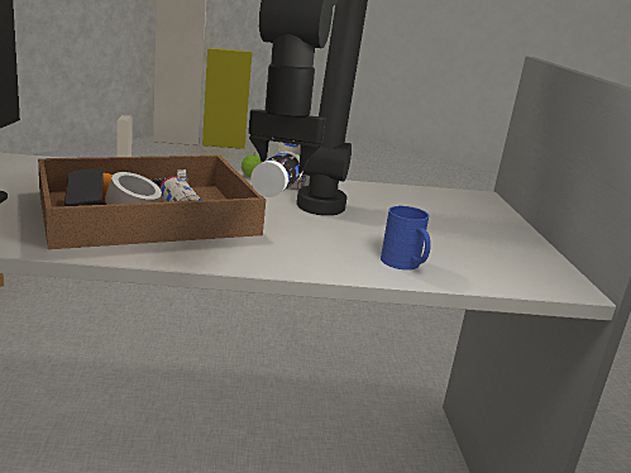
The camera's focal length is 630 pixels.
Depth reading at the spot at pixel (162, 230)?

113.4 centimeters

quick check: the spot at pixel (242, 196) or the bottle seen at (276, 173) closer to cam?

the bottle seen at (276, 173)

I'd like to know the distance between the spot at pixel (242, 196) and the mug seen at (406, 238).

35.6 centimeters

